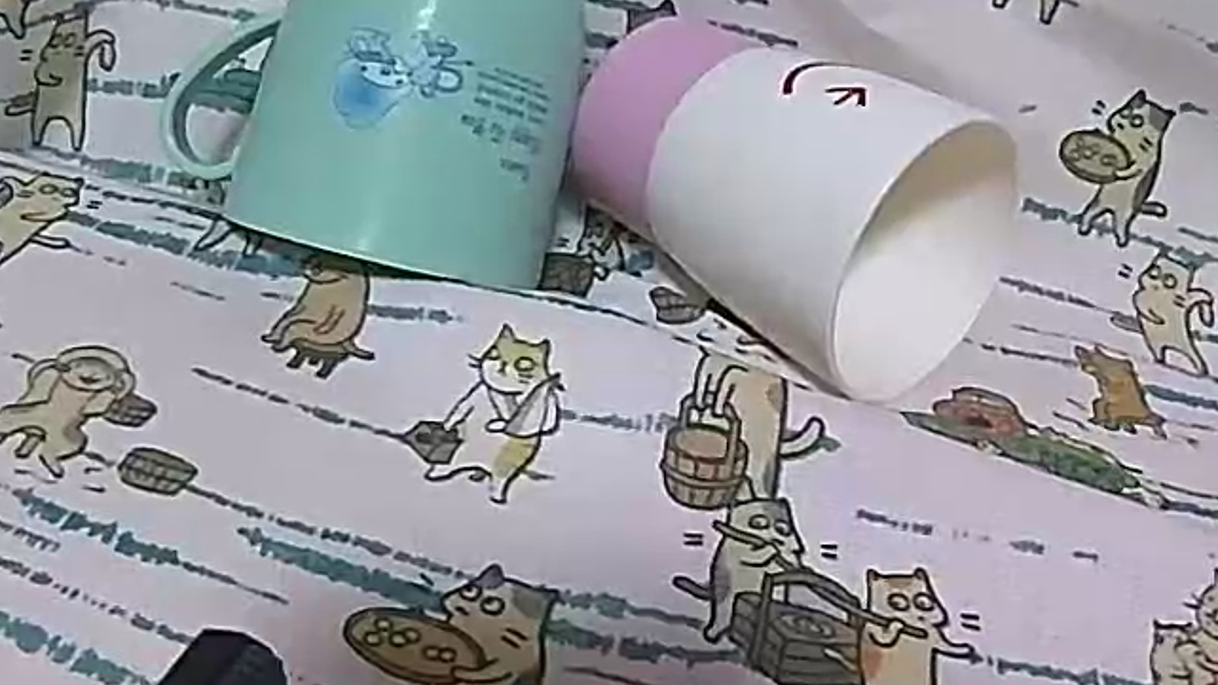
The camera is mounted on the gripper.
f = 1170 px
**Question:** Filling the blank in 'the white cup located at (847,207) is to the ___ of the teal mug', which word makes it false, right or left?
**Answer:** left

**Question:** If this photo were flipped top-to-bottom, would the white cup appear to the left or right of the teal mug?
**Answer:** right

